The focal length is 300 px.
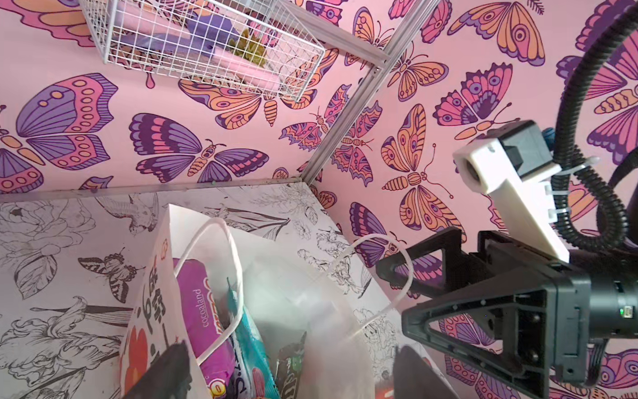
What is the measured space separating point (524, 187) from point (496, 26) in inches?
25.00

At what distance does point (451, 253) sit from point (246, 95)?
1.647ft

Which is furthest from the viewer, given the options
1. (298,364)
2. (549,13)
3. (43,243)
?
(549,13)

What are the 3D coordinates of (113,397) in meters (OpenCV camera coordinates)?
(-0.259, 0.233, 0.364)

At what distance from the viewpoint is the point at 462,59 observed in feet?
2.381

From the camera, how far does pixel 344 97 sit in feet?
2.798

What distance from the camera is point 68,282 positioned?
41.4cm

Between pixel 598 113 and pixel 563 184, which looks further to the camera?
pixel 598 113

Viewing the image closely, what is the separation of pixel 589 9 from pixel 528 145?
600 mm

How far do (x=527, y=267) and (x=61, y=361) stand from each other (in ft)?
1.635

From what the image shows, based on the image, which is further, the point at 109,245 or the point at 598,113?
the point at 598,113

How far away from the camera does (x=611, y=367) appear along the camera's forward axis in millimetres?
610

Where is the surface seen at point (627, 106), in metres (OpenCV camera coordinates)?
(0.524, -0.150, 0.564)

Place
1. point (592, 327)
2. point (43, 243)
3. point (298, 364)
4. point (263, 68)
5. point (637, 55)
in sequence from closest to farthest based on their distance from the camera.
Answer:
point (592, 327), point (298, 364), point (263, 68), point (43, 243), point (637, 55)

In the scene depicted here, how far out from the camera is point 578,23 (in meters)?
0.600

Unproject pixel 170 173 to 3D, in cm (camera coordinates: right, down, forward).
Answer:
(-32.6, -5.4, 63.3)

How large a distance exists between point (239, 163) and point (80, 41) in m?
0.415

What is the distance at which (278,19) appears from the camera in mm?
504

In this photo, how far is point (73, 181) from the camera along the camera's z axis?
508mm

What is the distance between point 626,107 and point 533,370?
1.988 ft

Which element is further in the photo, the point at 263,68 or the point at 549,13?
the point at 549,13

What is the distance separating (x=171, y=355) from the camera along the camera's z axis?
0.263 ft

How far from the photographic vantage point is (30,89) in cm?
37.8
